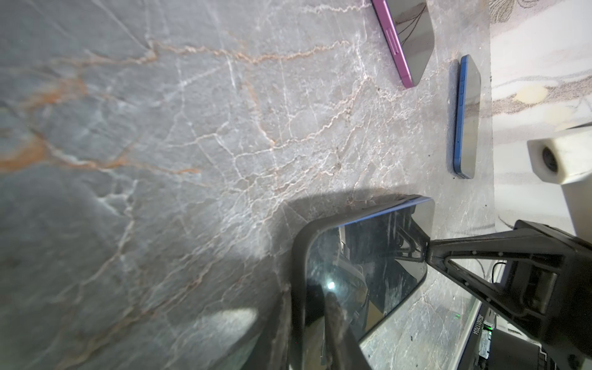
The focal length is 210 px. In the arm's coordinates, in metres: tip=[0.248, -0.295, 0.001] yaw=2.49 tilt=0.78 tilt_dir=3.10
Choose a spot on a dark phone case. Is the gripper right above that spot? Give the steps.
Dark phone case: at (317, 226)
Going straight down, the gripper lands at: (301, 301)
Gap right in the picture ≈ 0.009 m
Gap up in the picture ≈ 0.032 m
Picture right, in the arm's axes = (cos(yaw), sin(yaw)) = (cos(2.49), sin(2.49)) = (-0.795, 0.606)
Picture up, in the arm's axes = (-sin(yaw), cos(yaw)) = (-0.606, -0.795)
Move = gap right · picture right + gap up · picture up = 0.009 · (-0.795, 0.606) + 0.032 · (-0.606, -0.795) = (-0.027, -0.020) m
Goal = tip + move = (0.248, -0.295) + (-0.027, -0.020) = (0.221, -0.315) m
Length of the move = √((-0.027)² + (-0.020)²) = 0.034 m
Lined up (within 0.02 m)? 0.034 ≥ 0.02, so no
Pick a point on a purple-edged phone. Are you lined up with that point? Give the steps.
Purple-edged phone: at (404, 16)
Going straight down, the gripper lands at: (301, 301)
Gap right in the picture ≈ 0.106 m
Gap up in the picture ≈ 0.165 m
Picture right, in the arm's axes = (cos(yaw), sin(yaw)) = (cos(2.49), sin(2.49)) = (-0.795, 0.606)
Picture up, in the arm's axes = (-sin(yaw), cos(yaw)) = (-0.606, -0.795)
Move = gap right · picture right + gap up · picture up = 0.106 · (-0.795, 0.606) + 0.165 · (-0.606, -0.795) = (-0.184, -0.067) m
Goal = tip + move = (0.248, -0.295) + (-0.184, -0.067) = (0.064, -0.362) m
Length of the move = √((-0.184)² + (-0.067)²) = 0.196 m
Lined up (within 0.02 m)? 0.196 ≥ 0.02, so no
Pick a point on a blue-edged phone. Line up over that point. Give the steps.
Blue-edged phone: at (469, 81)
Going straight down, the gripper lands at: (301, 301)
Gap right in the picture ≈ 0.293 m
Gap up in the picture ≈ 0.165 m
Picture right, in the arm's axes = (cos(yaw), sin(yaw)) = (cos(2.49), sin(2.49)) = (-0.795, 0.606)
Picture up, in the arm's axes = (-sin(yaw), cos(yaw)) = (-0.606, -0.795)
Move = gap right · picture right + gap up · picture up = 0.293 · (-0.795, 0.606) + 0.165 · (-0.606, -0.795) = (-0.333, 0.046) m
Goal = tip + move = (0.248, -0.295) + (-0.333, 0.046) = (-0.085, -0.249) m
Length of the move = √((-0.333)² + 0.046²) = 0.336 m
Lined up before moving (within 0.02 m)? 0.336 ≥ 0.02, so no
